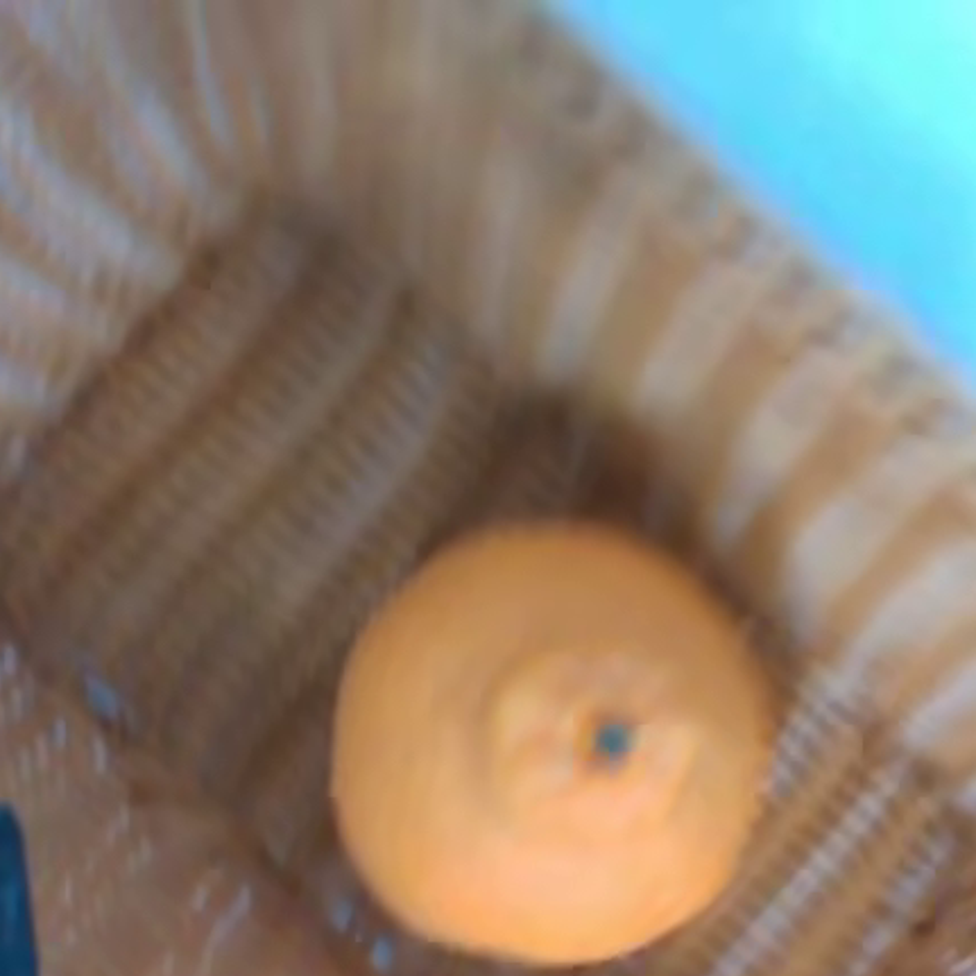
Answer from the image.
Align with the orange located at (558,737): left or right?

Right.

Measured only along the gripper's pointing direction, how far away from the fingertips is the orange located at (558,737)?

0.114 metres.

